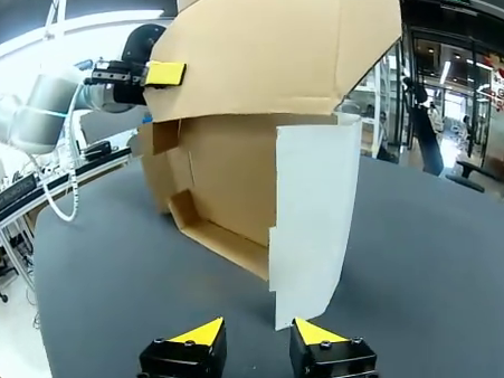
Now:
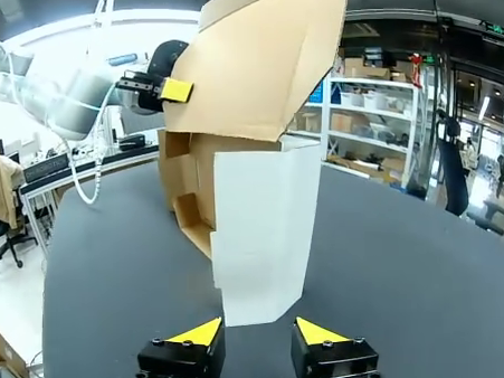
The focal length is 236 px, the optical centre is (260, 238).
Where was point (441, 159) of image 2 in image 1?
[412, 126]
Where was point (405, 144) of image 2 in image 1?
[371, 115]
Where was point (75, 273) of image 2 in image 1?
[72, 305]
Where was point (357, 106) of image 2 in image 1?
hidden
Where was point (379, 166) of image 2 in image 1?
hidden
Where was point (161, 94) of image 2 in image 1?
[145, 81]
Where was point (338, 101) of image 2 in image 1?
hidden
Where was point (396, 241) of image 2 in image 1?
[403, 211]
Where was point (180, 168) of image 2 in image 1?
[169, 164]
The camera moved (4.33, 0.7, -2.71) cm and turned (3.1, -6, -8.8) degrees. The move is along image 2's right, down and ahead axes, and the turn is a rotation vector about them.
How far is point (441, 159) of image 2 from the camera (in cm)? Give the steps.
In image 1: (412, 126)
Lens distortion: too large to triangulate
Depth by eye ≈ 96.9 cm
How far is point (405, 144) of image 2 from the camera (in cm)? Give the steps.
In image 1: (371, 115)
Lens distortion: too large to triangulate
Depth by eye ≈ 210.5 cm
